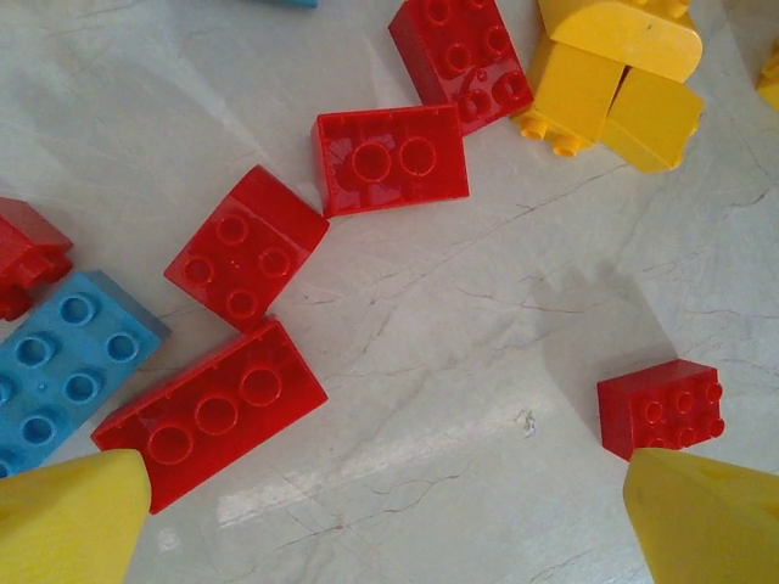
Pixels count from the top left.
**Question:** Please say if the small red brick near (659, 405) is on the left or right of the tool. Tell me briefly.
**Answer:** Hmm, right.

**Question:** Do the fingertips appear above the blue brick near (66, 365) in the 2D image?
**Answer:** No.

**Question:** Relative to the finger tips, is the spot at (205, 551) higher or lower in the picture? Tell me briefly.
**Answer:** In the picture, the spot at (205, 551) appears lower than the finger tips.

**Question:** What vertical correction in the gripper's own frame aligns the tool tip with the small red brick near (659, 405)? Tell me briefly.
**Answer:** The gripper should go 5.4 cm down.

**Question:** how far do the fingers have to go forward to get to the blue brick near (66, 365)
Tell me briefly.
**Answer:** About 4.7 cm.

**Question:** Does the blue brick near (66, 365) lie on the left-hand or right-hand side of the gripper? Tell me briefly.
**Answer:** Hmm, left.

